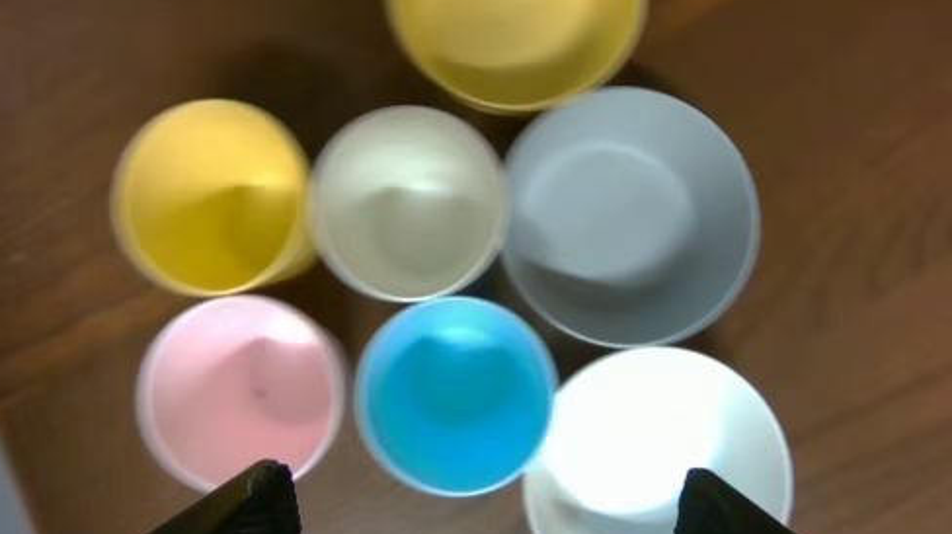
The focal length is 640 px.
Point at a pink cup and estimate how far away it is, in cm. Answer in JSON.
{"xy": [242, 365], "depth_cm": 32.1}
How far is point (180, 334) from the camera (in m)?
0.251
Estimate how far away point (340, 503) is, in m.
0.323
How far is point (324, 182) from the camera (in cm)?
25.4
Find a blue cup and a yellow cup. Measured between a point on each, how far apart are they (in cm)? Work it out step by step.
Blue cup: at (455, 384), depth ≈ 32.6 cm
Yellow cup: at (515, 8), depth ≈ 34.1 cm
Offset in the image plane ≈ 20.3 cm
Depth offset = 34.1 - 32.6 = 1.5 cm
Straight-line distance = √(offset in the image plane² + depth offset²) = √(20.3² + 1.5²) = 20.4 cm
